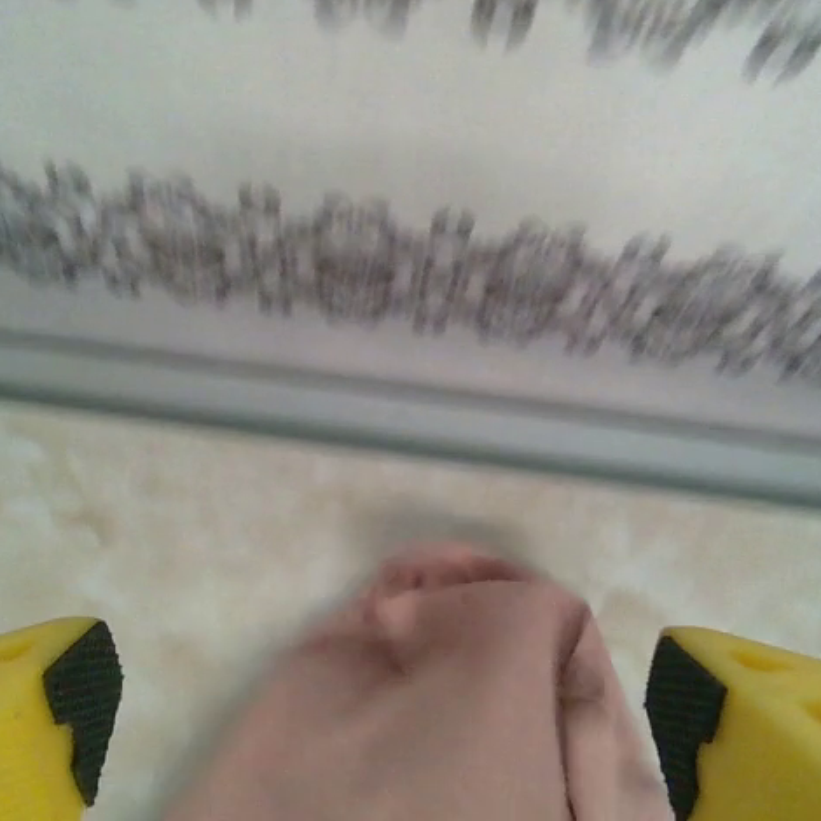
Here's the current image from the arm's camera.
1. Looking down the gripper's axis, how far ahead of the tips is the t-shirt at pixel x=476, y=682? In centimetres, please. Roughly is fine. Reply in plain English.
The fingertips would draw level with the t-shirt at pixel x=476, y=682 after a forward move of 10 centimetres.
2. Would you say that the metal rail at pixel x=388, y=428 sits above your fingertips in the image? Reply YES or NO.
YES.
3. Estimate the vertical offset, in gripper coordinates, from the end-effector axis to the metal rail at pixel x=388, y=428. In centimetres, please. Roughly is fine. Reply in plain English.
The up/down move of the end effector in its own frame that lines it up with the metal rail at pixel x=388, y=428 is 7 centimetres down.
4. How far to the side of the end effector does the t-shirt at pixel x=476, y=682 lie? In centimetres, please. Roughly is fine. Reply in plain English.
The lateral move that lines the hand up with the t-shirt at pixel x=476, y=682 is 3 centimetres to the right.
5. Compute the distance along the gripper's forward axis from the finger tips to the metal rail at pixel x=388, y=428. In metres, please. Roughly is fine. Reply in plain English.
Only counting the approach direction, the metal rail at pixel x=388, y=428 is forward of the fingertip plane by 0.19 metres.
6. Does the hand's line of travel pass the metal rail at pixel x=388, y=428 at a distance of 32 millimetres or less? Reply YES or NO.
NO.
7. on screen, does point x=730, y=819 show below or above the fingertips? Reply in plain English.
Point x=730, y=819 appears below the fingertips in the camera image.
